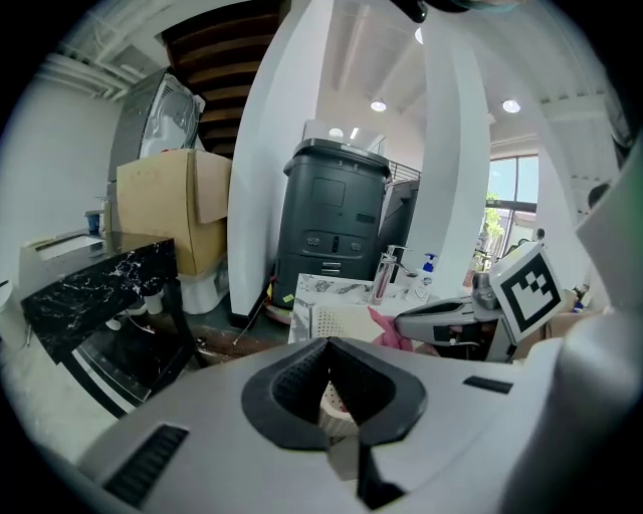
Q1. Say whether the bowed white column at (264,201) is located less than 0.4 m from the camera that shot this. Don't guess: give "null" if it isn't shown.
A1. no

